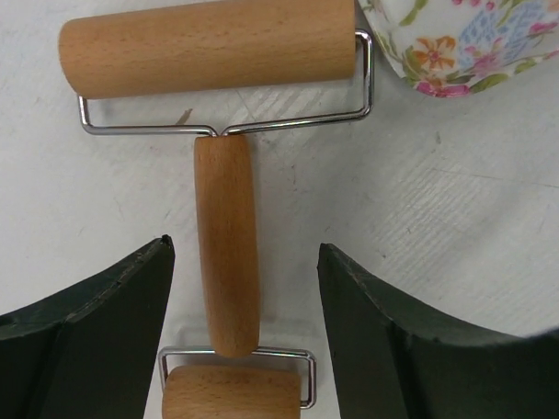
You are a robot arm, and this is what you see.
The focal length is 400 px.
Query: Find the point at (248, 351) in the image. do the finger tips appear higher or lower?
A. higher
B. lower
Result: A. higher
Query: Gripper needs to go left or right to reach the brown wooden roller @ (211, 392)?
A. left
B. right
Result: A. left
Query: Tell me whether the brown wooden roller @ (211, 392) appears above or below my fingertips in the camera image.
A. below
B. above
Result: A. below
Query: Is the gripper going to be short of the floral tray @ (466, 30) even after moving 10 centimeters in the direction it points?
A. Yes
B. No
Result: B. No
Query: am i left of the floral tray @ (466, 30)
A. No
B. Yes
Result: B. Yes
